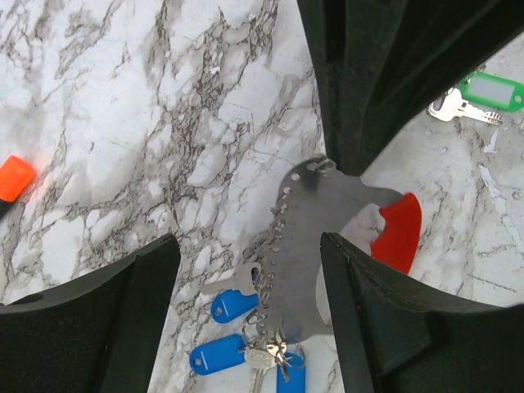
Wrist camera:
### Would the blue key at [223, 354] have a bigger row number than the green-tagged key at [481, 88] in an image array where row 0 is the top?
yes

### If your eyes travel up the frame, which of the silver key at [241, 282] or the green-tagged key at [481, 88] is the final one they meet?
the green-tagged key

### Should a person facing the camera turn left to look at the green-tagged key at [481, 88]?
yes

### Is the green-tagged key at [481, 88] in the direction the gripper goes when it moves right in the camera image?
yes

